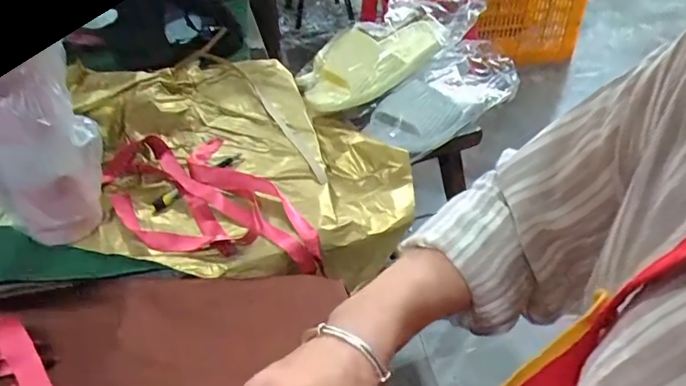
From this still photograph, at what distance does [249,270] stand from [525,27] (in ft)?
6.759

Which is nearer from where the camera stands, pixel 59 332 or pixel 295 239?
pixel 59 332

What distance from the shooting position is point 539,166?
1.056ft

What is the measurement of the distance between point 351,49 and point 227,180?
1.338ft

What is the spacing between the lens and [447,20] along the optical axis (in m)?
0.867

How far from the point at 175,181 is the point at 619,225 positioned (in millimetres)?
451

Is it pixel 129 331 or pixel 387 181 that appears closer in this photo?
pixel 129 331

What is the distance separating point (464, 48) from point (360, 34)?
0.191 m

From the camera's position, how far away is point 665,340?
16.7 cm

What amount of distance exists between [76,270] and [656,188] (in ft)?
1.558

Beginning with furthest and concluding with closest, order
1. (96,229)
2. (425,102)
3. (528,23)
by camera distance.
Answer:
(528,23)
(425,102)
(96,229)

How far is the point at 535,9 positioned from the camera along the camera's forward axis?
2142mm

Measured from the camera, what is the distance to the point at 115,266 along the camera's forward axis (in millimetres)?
472

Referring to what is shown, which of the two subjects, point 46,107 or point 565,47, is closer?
point 46,107

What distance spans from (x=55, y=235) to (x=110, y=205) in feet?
0.207

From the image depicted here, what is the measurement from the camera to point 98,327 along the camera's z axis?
1.331 ft

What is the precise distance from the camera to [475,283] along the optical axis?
326 mm

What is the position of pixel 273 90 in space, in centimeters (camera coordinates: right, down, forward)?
(-11.2, -16.5, 77.7)

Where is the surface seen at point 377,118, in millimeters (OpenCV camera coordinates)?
(54, -115, 751)

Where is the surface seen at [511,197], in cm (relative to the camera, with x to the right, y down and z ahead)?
(11.5, 0.3, 33.2)

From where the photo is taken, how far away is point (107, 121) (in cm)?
60.8

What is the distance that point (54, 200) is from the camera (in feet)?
1.511

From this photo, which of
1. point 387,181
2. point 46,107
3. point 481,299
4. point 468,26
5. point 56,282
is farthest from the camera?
point 468,26
